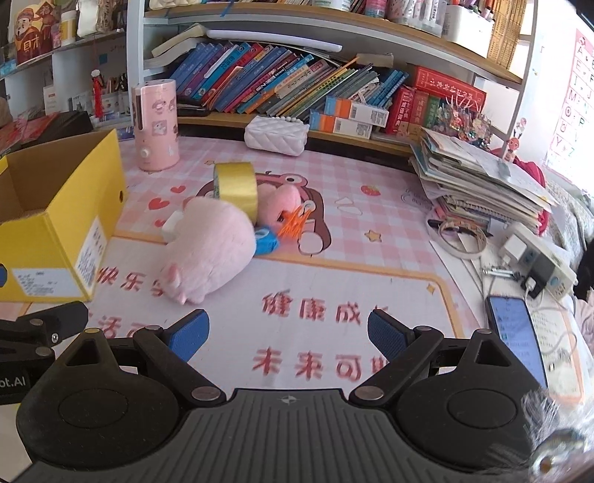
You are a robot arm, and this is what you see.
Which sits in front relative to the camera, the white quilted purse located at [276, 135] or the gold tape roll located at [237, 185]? The gold tape roll is nearer the lens.
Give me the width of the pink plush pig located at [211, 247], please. 7.6 centimeters
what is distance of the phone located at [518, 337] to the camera Close to 23.7 centimeters.
